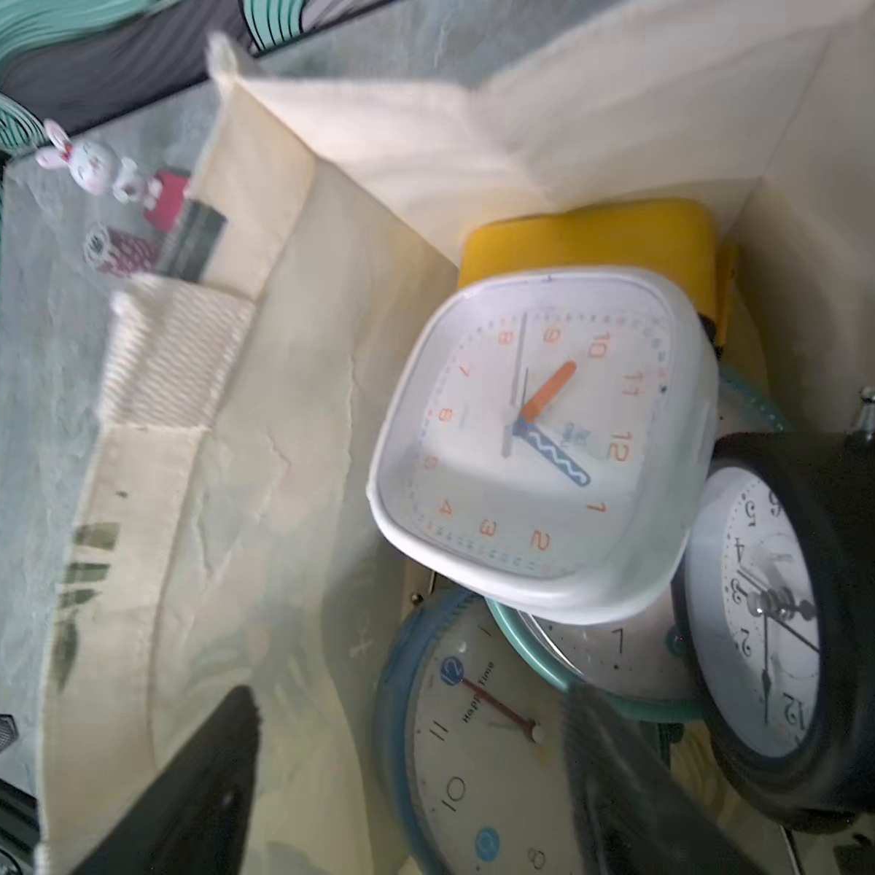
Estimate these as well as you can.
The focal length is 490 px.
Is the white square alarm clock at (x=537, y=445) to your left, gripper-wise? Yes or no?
no
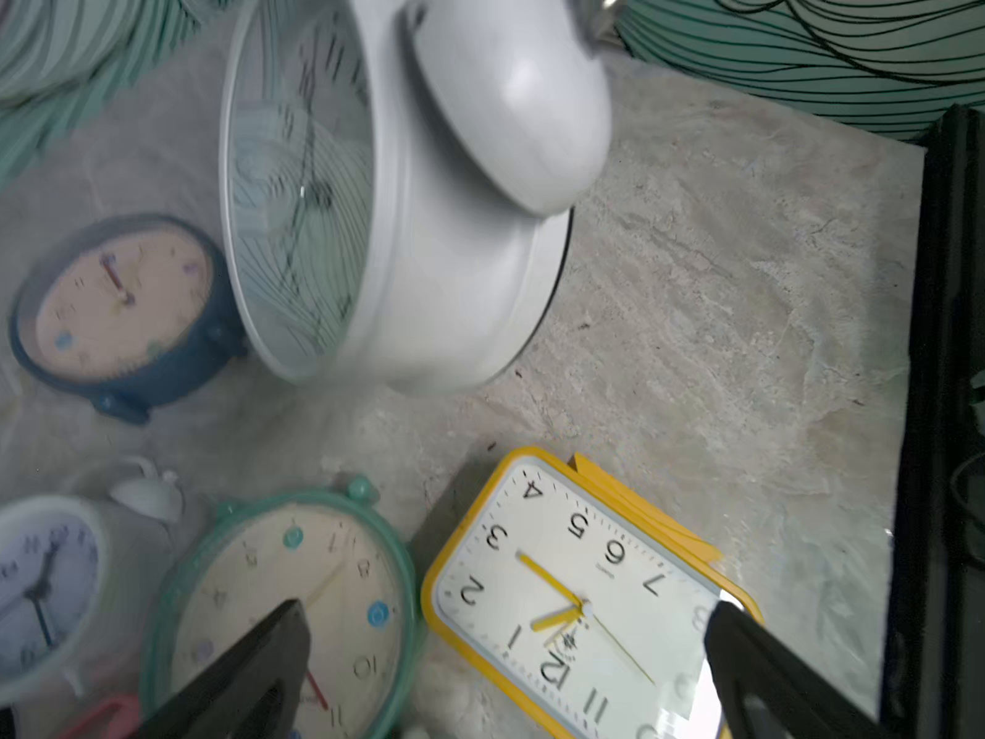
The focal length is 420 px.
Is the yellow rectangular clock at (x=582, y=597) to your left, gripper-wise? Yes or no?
no
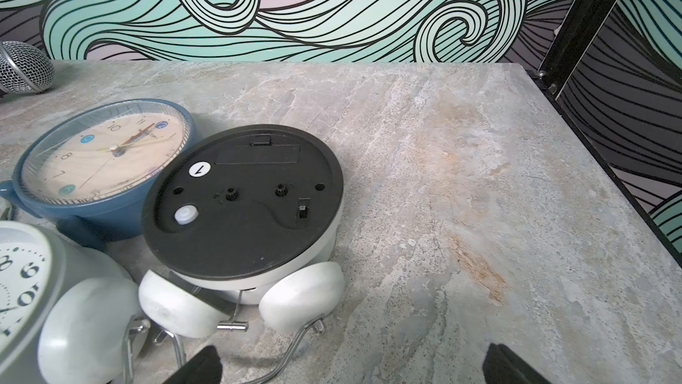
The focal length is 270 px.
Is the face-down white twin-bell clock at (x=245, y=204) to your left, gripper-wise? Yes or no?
yes
